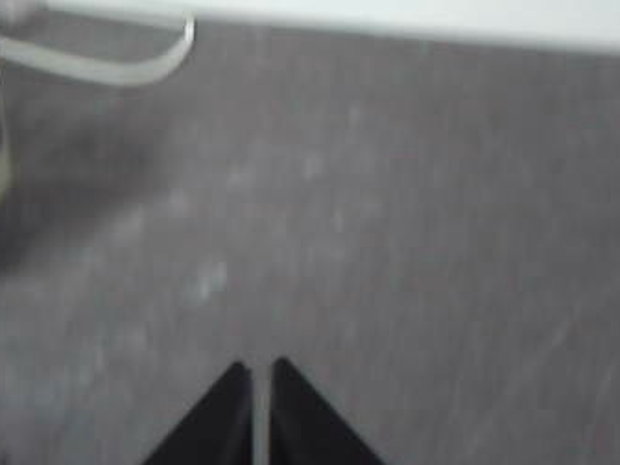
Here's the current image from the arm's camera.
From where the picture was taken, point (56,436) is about 0.29 meters away.
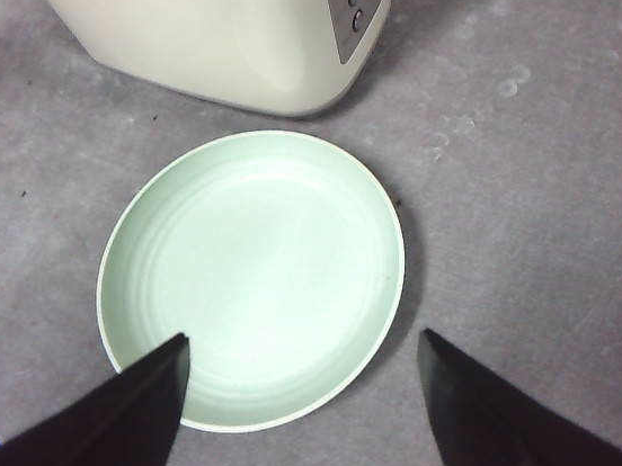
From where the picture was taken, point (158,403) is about 0.10 meters away.
